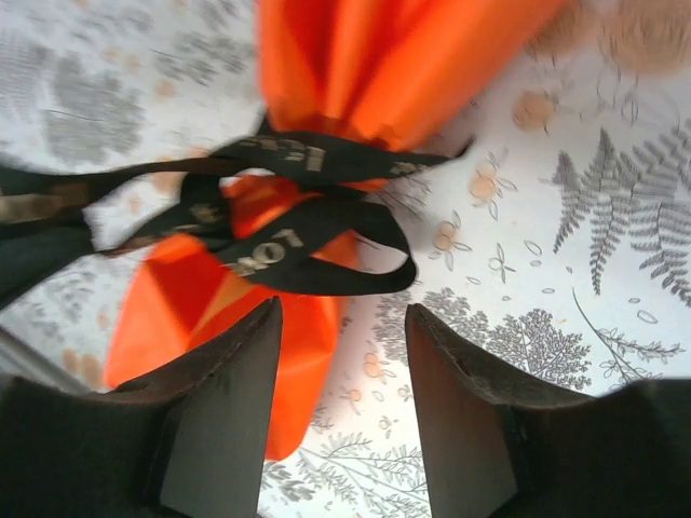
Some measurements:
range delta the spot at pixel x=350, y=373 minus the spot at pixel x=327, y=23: 102 mm
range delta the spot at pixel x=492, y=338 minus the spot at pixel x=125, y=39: -116 mm
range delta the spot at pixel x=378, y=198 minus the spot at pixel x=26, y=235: 87 mm
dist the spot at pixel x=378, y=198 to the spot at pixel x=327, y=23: 103 mm
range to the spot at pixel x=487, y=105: 221 mm
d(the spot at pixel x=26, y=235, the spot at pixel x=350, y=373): 195 mm
